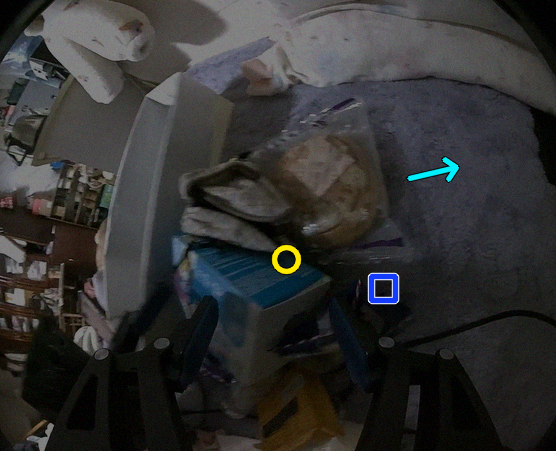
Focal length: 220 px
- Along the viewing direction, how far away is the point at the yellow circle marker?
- 154 mm.
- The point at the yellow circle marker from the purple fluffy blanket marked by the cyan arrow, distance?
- 148 mm.
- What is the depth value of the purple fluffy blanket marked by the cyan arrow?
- 118 mm.
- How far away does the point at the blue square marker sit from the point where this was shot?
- 136 mm.
